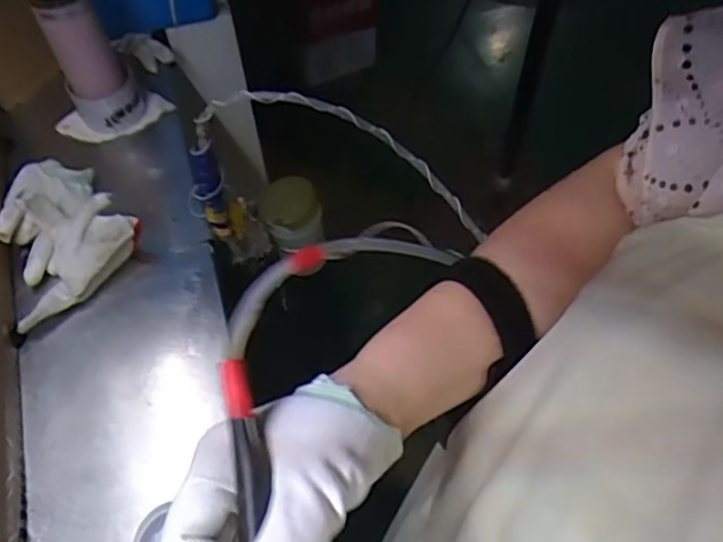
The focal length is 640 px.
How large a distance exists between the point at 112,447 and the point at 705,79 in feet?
1.858

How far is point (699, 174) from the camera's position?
0.849 feet

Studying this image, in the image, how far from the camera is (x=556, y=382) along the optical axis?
25.6 centimetres

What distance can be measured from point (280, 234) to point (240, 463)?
54.0cm

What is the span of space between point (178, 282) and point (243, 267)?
0.103 meters

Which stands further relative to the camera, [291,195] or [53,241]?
[291,195]

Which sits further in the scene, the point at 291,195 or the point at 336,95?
the point at 336,95

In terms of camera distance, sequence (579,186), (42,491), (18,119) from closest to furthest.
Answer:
(579,186)
(42,491)
(18,119)

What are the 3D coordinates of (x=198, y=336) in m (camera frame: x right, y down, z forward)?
(-0.167, 0.067, 0.659)

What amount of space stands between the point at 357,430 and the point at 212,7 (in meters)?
0.742

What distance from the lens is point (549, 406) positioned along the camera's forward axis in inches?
10.10

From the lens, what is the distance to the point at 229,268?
77.5 cm

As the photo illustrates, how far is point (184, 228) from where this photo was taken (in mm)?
729

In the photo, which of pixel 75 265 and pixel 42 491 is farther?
pixel 75 265

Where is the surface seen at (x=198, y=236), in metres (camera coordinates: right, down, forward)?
(-0.182, -0.038, 0.717)

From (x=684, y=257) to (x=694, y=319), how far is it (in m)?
0.025

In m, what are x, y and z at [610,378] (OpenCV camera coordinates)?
(0.089, 0.039, 0.229)

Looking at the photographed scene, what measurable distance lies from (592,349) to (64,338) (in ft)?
1.889

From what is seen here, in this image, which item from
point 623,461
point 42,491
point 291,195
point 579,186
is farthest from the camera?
point 291,195

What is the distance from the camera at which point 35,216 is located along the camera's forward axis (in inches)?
27.43

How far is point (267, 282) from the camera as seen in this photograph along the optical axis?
32.1cm

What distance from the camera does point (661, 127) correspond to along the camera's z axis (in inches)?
10.66

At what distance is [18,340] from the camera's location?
652mm
